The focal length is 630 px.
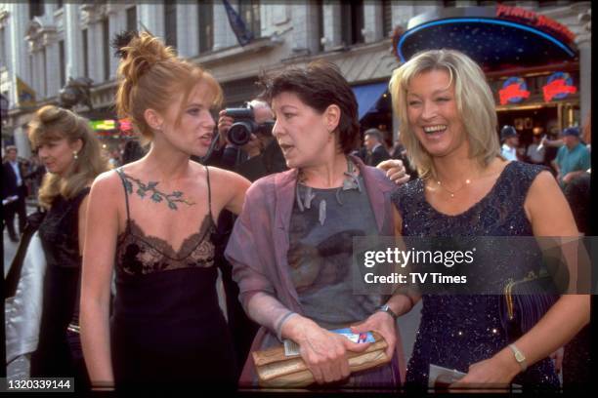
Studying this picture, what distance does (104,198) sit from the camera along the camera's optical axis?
5.82ft

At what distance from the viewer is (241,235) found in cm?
160

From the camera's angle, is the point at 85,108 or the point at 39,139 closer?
the point at 39,139

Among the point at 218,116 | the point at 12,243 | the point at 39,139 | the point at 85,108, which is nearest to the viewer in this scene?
the point at 39,139

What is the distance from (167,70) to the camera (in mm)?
1798

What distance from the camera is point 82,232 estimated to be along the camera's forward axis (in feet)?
7.95

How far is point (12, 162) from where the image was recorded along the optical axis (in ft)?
33.6

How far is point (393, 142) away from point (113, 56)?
33.5ft

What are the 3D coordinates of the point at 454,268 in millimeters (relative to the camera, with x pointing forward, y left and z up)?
(1587, -393, -176)

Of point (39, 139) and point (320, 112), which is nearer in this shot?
point (320, 112)

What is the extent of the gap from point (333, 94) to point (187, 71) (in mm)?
469

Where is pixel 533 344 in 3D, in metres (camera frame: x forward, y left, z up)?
(1.48, -0.55, -0.34)

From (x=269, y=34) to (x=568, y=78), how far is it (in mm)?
4641

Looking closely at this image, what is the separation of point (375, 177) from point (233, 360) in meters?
0.78

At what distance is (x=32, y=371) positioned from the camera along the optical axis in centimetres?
245

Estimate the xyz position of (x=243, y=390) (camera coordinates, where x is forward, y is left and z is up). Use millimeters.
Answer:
(1727, 151, -527)

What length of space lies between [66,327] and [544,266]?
190 centimetres

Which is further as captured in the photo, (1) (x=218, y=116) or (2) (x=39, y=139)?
(1) (x=218, y=116)

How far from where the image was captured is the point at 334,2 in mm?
6980

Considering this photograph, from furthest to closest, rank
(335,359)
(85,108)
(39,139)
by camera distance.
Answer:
(85,108), (39,139), (335,359)

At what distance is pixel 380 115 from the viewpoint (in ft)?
39.8

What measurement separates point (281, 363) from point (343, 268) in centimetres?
28

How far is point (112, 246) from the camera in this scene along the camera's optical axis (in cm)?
175
